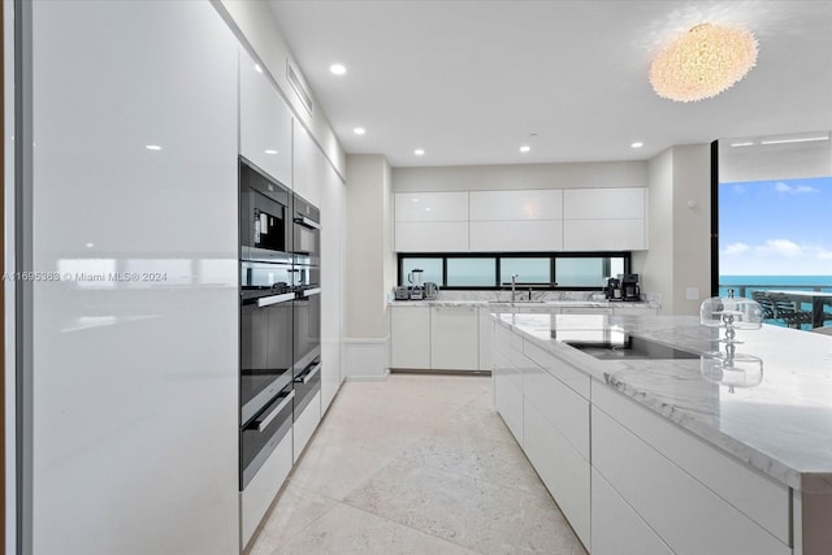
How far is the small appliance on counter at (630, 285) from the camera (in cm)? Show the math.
Opposite edges: (630, 273), (630, 301)
Physical size ≈ 34.3 cm
Apparent size = 301 − 273 = 28 px
Focal length ≈ 370 px
Distance from the camera = focal length × physical size / apparent size = 370 × 34.3 / 28 = 453.2 cm
